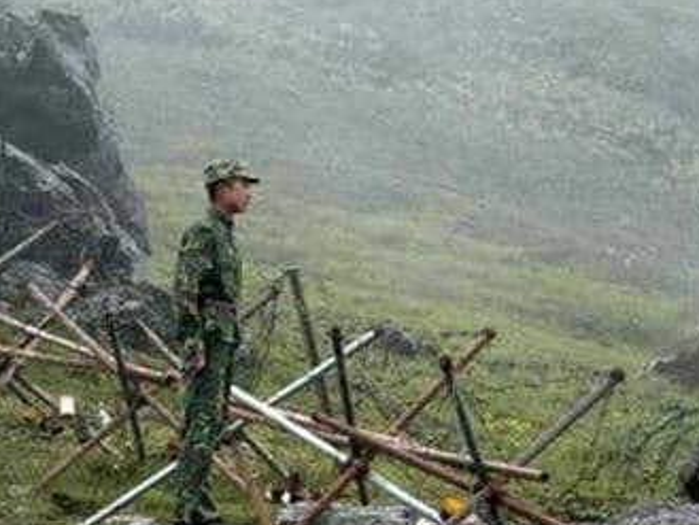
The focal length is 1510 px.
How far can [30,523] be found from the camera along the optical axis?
14820 millimetres

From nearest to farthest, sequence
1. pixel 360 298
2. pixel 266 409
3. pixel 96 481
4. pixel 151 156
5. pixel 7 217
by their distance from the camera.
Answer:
pixel 266 409 → pixel 96 481 → pixel 7 217 → pixel 360 298 → pixel 151 156

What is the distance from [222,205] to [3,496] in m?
5.02

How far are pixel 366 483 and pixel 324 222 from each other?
40.3 metres

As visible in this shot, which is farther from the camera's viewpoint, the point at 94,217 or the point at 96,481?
the point at 94,217

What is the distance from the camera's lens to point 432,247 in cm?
5471

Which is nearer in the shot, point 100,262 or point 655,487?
point 655,487

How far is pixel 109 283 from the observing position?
87.9 ft

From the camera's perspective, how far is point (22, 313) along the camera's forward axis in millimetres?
24755

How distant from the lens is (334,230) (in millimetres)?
54262

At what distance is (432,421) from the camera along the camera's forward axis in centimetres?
2495

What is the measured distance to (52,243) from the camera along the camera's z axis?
89.7 feet

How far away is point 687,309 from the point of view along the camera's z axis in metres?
49.2

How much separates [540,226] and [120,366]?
47.3 meters

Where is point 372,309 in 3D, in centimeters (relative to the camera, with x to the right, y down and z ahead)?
(61, 124, 4009)

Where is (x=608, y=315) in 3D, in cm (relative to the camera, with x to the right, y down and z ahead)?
(787, 162, 4650)

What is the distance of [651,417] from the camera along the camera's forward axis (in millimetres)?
30063

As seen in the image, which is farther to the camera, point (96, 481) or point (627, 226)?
point (627, 226)

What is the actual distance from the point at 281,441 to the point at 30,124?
1319 centimetres

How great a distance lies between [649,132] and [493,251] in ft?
92.1

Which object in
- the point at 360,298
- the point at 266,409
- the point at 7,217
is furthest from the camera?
the point at 360,298

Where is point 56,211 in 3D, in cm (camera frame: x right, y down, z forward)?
(-542, -95, 2772)

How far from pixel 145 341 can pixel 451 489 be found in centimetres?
801
